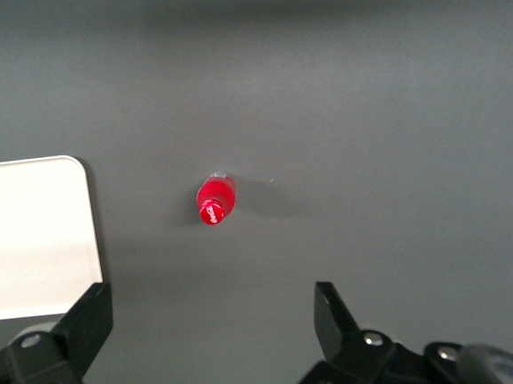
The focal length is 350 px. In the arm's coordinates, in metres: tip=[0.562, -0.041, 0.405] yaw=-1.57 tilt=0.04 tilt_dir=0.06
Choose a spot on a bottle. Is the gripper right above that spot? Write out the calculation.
Bottle: pixel (218, 191)
Spot straight below the gripper: (225, 193)
Gap right in the picture: about -0.008 m
Gap up in the picture: about 0.003 m
Picture right, in the arm's axes = (cos(yaw), sin(yaw)) = (cos(-1.57), sin(-1.57)) = (0.001, -1.000)
Picture up, in the arm's axes = (-sin(yaw), cos(yaw)) = (1.000, 0.001)
Move = gap right * picture right + gap up * picture up = -0.008 * (0.001, -1.000) + 0.003 * (1.000, 0.001) = (0.003, 0.008) m
New position = tip + move = (0.562, -0.041) + (0.003, 0.008) = (0.565, -0.033) m
Distance to move = sqrt(0.003^2 + 0.008^2) = 0.009 m
Lined up (within 0.02 m)? 0.009 < 0.02, so yes
